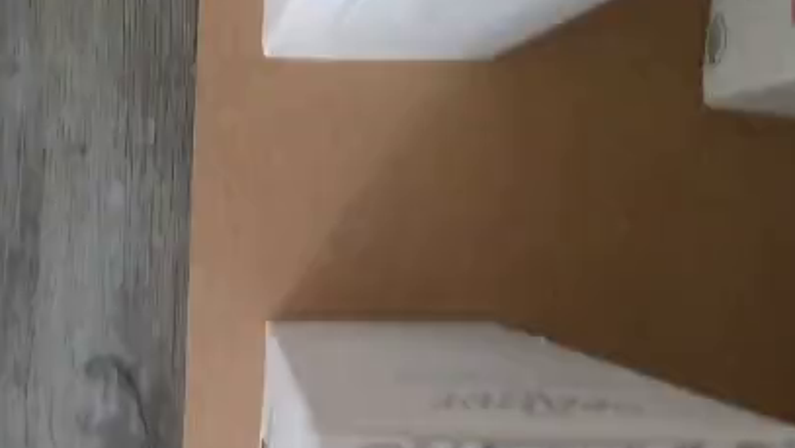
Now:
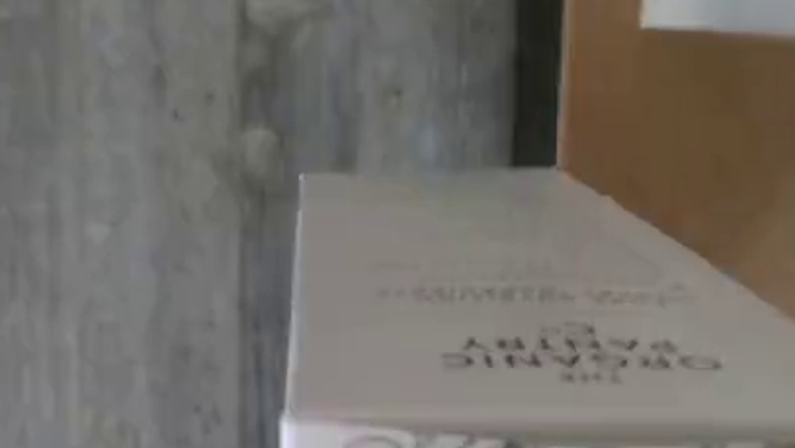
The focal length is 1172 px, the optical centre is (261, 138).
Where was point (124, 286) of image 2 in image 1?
out of view
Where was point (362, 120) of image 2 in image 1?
[45, 175]
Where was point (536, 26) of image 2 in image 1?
hidden
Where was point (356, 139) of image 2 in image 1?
[39, 195]
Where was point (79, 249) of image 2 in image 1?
out of view
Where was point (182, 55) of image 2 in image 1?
out of view
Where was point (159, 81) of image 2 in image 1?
out of view
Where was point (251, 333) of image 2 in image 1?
out of view
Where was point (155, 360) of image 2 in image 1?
out of view
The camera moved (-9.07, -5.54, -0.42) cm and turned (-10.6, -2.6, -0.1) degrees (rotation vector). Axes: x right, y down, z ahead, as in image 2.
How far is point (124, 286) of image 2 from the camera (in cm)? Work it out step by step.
Same point in image 1: out of view, so can't triangulate
Estimated depth ≈ 40.8 cm
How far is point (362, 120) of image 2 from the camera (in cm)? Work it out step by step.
Same point in image 1: (45, 175)
Lens distortion: small
With the camera's turn undone = (45, 175) rotated by (10.6, 2.6, 0.1) degrees = (98, -43)
Disparity in x = 98 − 362 = -264 px
Pixels from centre = 98 − 261 = -163 px
Depth = (focal length × move right − pixels from centre × move ahead) ÷ disparity = (1172 × (-9.07) − (-163) × (-0.42)) ÷ (-264) = (-10630.04 − 68.46) ÷ (-264) = -10698.5 ÷ (-264) = 40.5 cm
